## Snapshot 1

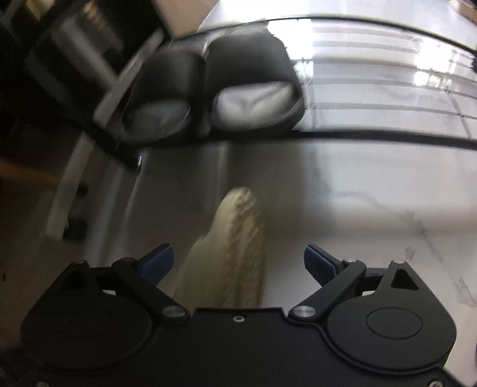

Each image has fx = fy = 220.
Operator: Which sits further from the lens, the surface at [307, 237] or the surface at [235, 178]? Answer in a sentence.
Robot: The surface at [235, 178] is the farther one.
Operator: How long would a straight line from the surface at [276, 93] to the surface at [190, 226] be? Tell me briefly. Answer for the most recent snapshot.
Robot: Around 172 mm, point to point.
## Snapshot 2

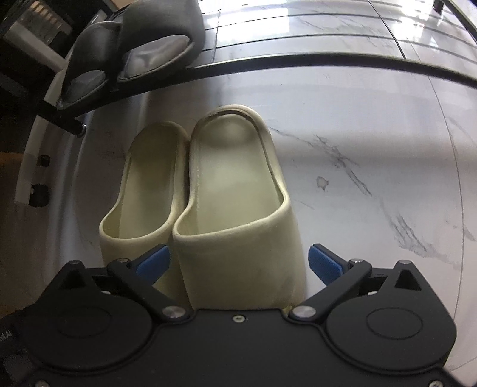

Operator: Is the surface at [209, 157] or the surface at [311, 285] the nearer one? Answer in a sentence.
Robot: Pretty sure it's the surface at [311, 285].
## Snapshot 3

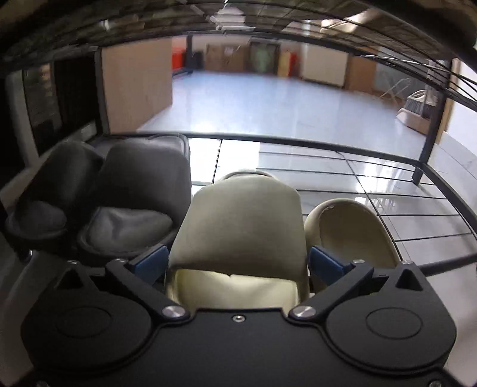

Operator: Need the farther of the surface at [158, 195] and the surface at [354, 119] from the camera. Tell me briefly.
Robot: The surface at [354, 119].
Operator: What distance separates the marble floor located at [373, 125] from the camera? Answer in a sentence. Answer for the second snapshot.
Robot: I'd say 188 mm.
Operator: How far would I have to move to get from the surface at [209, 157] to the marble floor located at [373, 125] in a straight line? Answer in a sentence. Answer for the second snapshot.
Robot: It comes to 169 mm.
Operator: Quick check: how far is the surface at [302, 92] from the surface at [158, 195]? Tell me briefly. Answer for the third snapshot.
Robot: 1424 mm
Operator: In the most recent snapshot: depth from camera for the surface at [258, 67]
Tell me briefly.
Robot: 2219 mm or so.
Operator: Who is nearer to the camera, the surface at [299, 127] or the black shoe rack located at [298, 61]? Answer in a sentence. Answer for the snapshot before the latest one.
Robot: The black shoe rack located at [298, 61] is closer to the camera.
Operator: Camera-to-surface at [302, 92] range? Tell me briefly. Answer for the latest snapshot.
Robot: Depth: 1340 mm.
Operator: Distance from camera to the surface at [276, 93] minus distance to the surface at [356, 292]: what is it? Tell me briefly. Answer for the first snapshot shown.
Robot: 135 mm.
